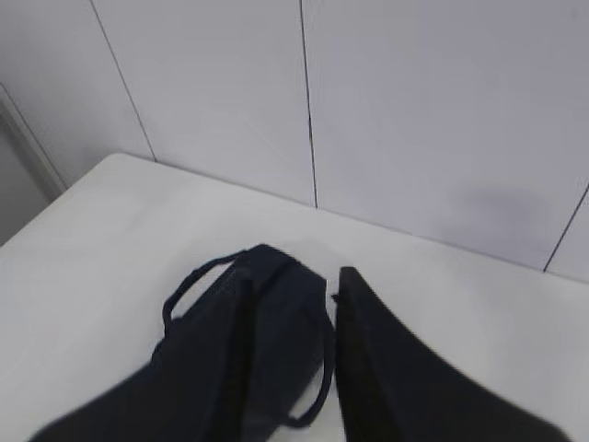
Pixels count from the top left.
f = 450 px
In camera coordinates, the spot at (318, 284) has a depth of 0.545 m.
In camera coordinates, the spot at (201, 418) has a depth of 0.060 m.
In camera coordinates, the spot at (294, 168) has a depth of 0.833 m.
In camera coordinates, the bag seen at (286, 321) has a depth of 0.501 m.
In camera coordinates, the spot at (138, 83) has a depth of 0.856 m.
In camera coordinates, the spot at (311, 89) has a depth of 0.683 m.
